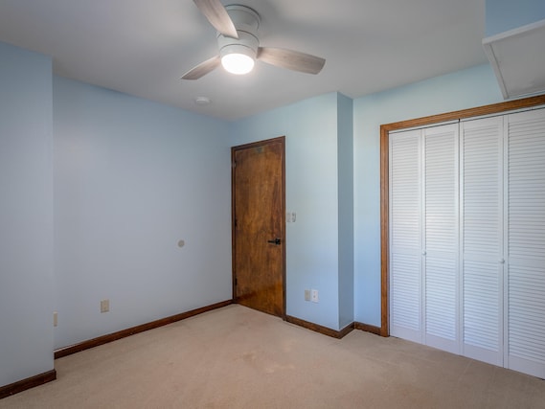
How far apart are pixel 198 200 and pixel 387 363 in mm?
2581

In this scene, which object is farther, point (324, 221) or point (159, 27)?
point (324, 221)

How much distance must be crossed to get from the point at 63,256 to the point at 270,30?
247 cm

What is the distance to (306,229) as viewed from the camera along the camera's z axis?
3172 mm

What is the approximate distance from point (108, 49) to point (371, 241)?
276 cm

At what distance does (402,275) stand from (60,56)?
3377 mm

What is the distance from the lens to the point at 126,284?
9.83ft

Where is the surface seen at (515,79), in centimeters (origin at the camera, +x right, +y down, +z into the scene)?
(157, -80, 192)

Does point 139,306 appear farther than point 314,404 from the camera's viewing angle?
Yes

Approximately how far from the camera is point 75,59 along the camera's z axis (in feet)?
7.46

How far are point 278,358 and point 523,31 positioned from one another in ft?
8.67

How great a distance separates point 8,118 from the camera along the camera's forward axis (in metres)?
2.07

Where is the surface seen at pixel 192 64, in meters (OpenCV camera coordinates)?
(-0.63, -1.09, 2.33)

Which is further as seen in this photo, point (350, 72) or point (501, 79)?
point (350, 72)

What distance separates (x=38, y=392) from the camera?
208 centimetres

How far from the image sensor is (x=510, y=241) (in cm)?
231

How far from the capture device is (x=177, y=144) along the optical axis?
11.3 feet

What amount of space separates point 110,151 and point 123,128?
0.27 metres

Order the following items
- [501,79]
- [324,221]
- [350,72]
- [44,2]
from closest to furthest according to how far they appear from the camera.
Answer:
[44,2] → [501,79] → [350,72] → [324,221]

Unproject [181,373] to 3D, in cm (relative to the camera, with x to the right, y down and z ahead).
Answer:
(-70, 130, 231)

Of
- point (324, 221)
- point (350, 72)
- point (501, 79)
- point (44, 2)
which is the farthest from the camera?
point (324, 221)

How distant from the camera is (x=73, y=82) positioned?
2.65 m

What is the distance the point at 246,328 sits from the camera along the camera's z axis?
124 inches
